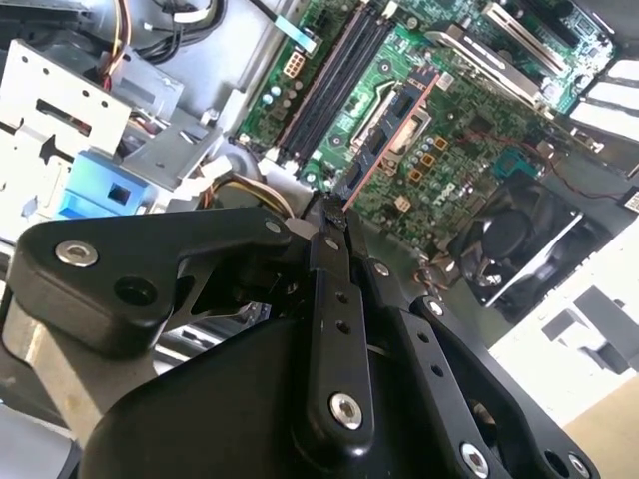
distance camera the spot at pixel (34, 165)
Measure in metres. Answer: 0.223 metres.
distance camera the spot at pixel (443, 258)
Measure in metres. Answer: 0.391 metres.
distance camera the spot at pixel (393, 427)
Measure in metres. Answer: 0.072 metres.
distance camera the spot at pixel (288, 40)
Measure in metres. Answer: 0.328 metres.
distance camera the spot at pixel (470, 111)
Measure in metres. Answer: 0.358 metres.
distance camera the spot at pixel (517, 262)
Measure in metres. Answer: 0.279 metres.
